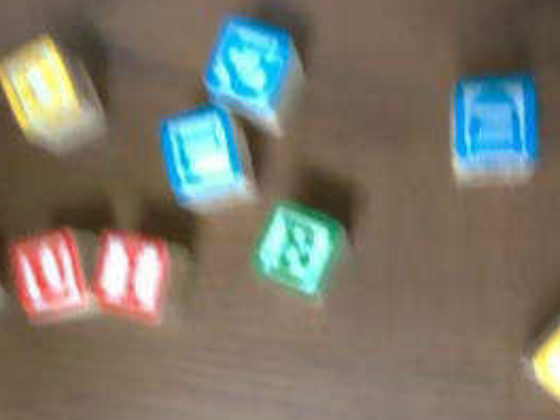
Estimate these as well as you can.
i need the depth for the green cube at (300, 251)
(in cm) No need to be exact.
Approximately 28 centimeters.

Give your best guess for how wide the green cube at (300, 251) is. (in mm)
Roughly 33 millimeters.

